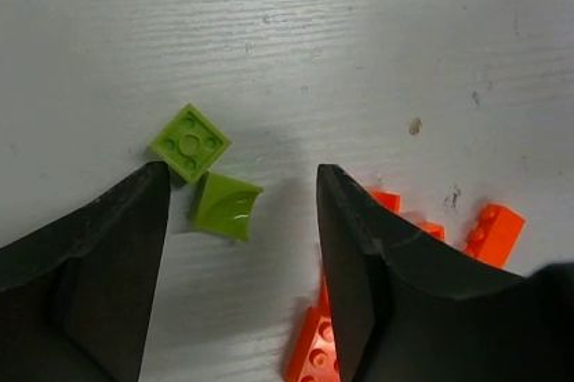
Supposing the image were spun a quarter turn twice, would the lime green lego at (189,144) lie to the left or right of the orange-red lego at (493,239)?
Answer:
right
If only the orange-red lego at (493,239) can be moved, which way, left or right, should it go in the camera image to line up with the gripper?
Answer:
left
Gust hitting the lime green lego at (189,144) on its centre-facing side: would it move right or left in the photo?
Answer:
left
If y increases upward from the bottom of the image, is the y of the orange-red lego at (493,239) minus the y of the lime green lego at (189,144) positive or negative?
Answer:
negative
